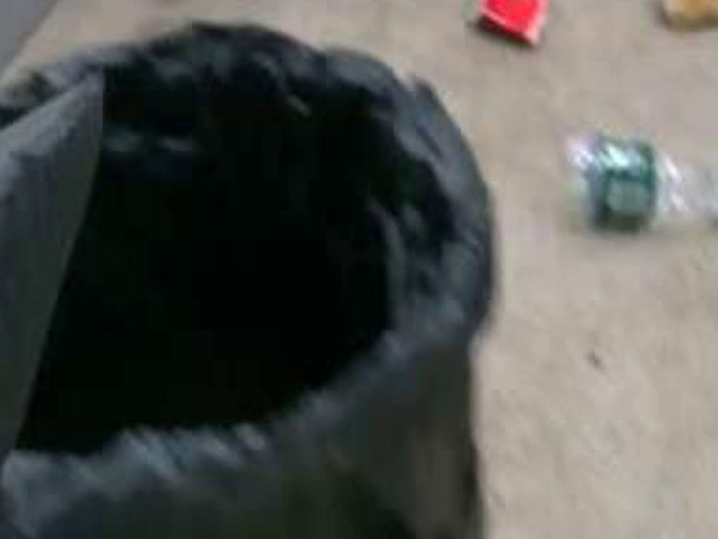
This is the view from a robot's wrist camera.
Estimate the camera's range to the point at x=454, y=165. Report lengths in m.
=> 0.397 m.
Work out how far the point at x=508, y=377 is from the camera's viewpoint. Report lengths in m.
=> 0.735 m.
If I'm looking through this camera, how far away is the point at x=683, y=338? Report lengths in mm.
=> 771 mm.
